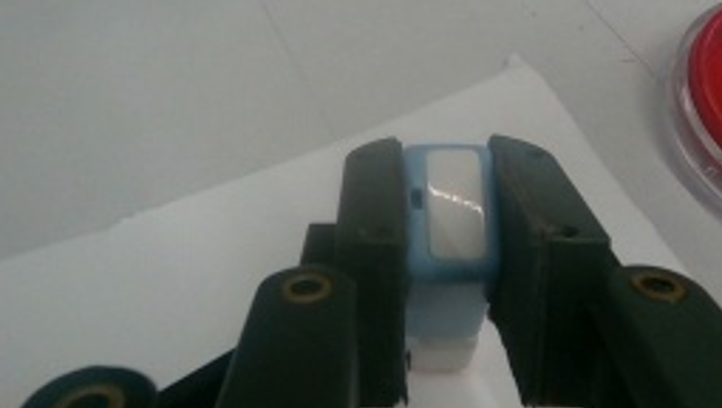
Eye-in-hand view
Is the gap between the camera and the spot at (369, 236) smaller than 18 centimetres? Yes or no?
Yes
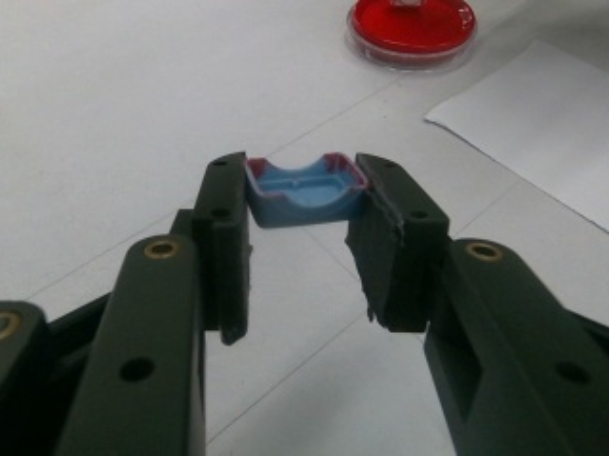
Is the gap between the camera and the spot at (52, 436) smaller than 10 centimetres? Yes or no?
Yes
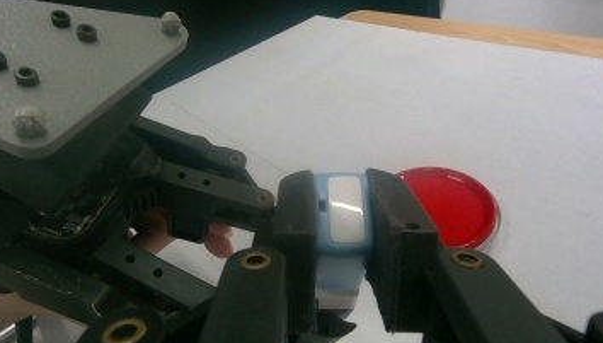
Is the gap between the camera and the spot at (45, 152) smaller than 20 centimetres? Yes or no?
Yes
